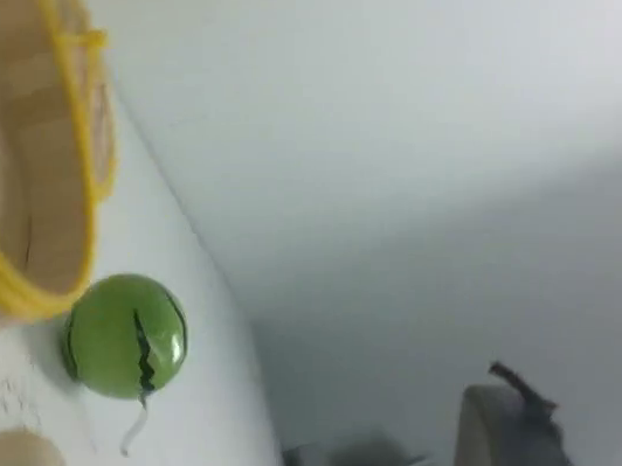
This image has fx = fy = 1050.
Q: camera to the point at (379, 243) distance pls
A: 123.8 cm.
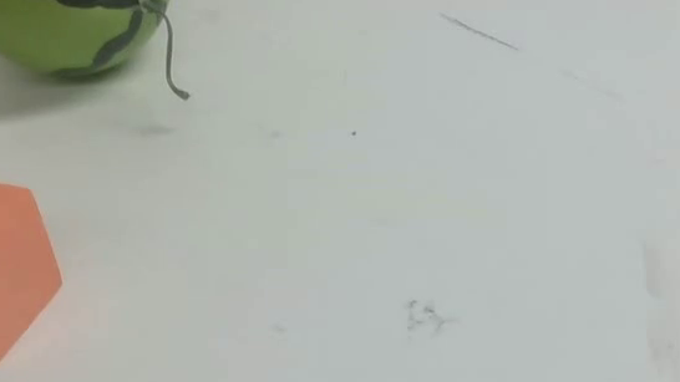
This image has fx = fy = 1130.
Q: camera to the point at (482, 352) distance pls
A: 29.4 cm.
